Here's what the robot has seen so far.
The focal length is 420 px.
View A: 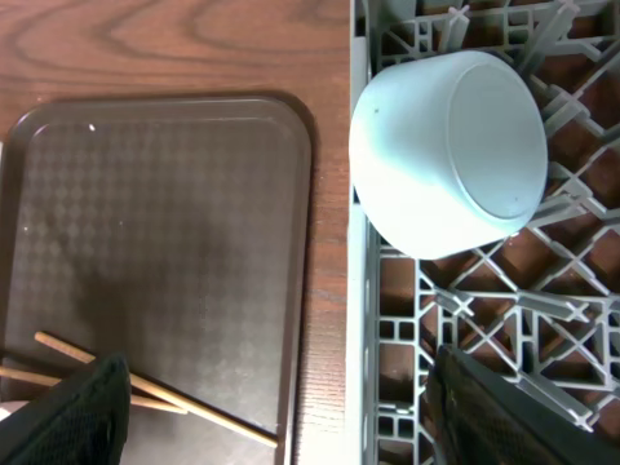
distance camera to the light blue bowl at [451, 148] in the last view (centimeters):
20.6
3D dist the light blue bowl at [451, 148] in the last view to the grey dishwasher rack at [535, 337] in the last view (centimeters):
15.8
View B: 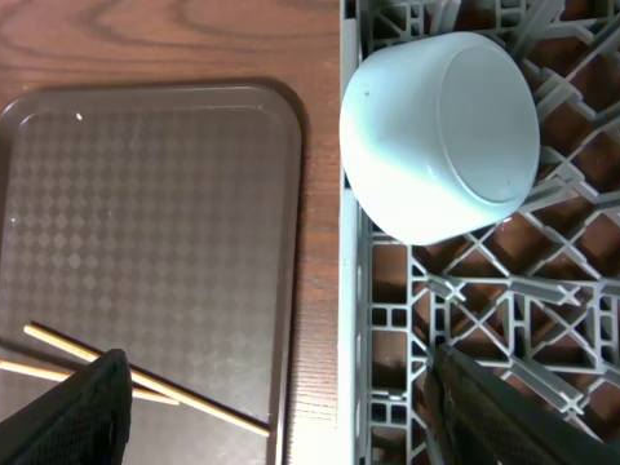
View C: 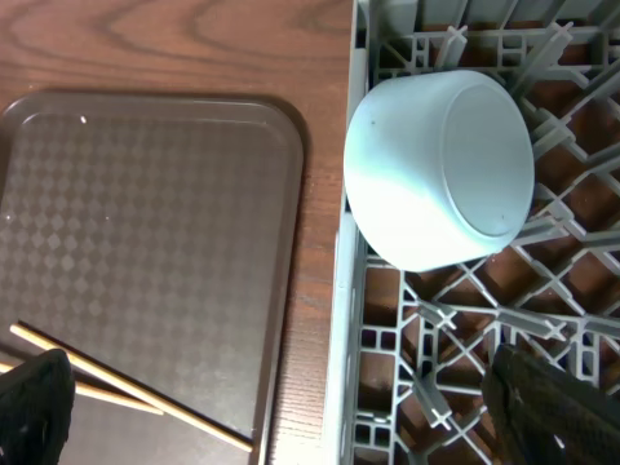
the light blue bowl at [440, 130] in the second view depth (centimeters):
20.2
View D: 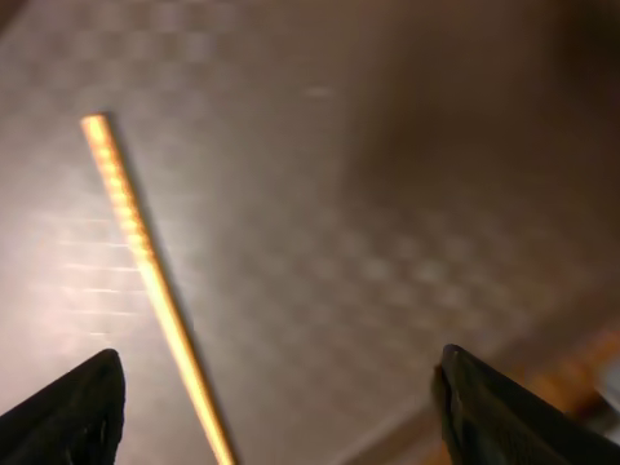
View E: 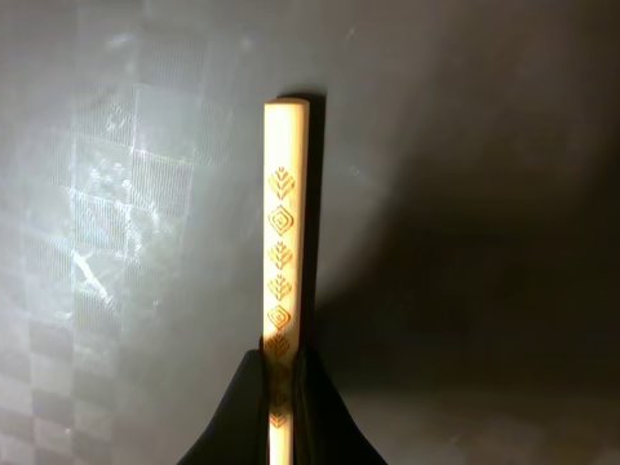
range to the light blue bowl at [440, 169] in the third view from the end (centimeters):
20.9
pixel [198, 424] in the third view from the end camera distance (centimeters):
32.7
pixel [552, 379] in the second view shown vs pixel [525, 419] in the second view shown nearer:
pixel [525, 419] in the second view shown
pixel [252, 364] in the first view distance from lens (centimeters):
33.3
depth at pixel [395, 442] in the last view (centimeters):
10.4
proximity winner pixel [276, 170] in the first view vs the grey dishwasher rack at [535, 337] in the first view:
grey dishwasher rack at [535, 337] in the first view
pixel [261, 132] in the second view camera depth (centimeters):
34.0
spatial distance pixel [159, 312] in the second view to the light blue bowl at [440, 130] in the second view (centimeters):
26.2
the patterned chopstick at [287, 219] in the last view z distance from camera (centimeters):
7.7
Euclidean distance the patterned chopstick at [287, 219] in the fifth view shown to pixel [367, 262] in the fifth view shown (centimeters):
1.9
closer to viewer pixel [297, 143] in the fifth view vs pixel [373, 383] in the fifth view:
pixel [297, 143] in the fifth view
